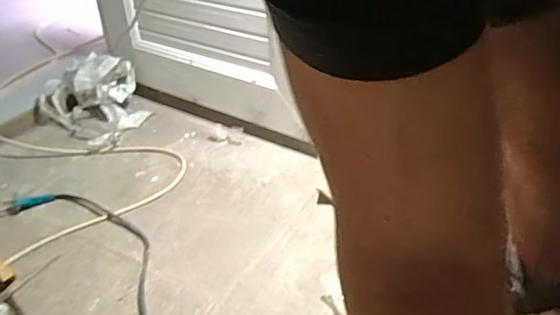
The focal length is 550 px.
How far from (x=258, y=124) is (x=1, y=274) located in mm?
549

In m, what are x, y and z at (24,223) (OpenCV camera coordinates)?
(-0.451, 0.116, 0.968)

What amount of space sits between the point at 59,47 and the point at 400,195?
6.043ft

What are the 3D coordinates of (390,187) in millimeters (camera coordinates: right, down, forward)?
(50, 14, 249)

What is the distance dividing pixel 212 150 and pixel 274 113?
0.150 m

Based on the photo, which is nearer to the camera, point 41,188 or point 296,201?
point 296,201

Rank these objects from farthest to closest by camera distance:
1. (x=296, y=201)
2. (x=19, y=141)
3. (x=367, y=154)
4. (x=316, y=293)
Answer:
(x=19, y=141) > (x=296, y=201) > (x=316, y=293) > (x=367, y=154)

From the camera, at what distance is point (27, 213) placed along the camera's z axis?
99.0 centimetres

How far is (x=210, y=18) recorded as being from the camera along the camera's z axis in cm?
115.6

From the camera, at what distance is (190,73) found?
1.273 m

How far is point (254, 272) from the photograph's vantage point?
2.715 feet

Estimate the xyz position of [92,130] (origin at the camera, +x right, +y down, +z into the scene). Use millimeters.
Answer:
(-423, -60, 1239)

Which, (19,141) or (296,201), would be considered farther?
(19,141)

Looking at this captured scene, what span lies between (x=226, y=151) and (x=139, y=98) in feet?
1.079

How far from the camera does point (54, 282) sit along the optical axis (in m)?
0.829

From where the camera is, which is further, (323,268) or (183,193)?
(183,193)

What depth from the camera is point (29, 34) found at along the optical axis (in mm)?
2026

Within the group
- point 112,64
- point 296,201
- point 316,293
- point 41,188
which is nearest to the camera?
point 316,293

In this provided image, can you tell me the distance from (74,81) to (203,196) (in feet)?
1.764

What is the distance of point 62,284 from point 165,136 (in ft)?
1.527

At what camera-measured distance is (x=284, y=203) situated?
3.147 ft

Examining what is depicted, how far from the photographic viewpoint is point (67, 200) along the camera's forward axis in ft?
3.263

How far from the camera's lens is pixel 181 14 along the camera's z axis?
3.828 ft
